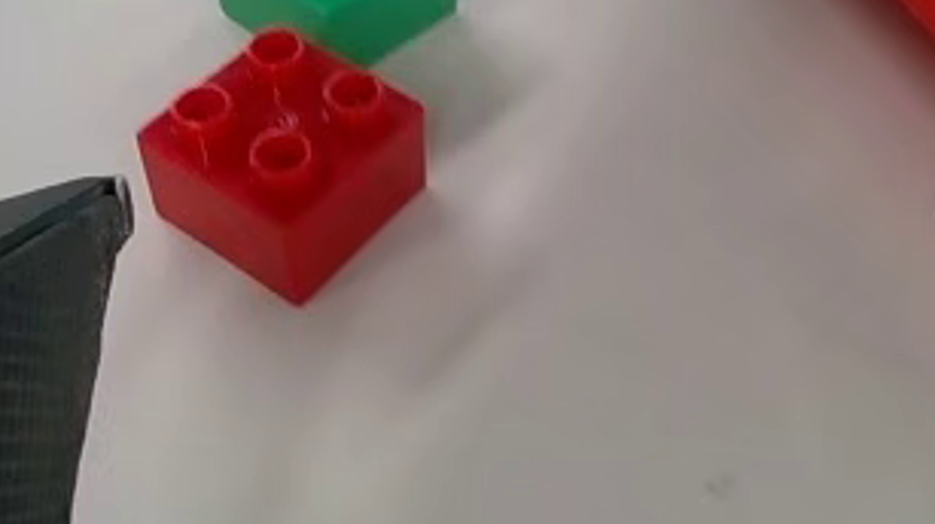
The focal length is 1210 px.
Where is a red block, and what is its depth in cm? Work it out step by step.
Position in the image: (278, 159)
Edge pixels: (202, 239), (367, 73)
Size in the image = sqrt((367 - 202)^2 + (239 - 73)^2) = 234 px
Actual size ≈ 3.5 cm
Distance from the camera = focal length * actual size / size in the image = 1210 * 3.5 / 234 = 18.1 cm
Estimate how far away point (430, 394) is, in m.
0.166
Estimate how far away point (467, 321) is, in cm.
17.6
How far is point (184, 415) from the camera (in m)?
0.164
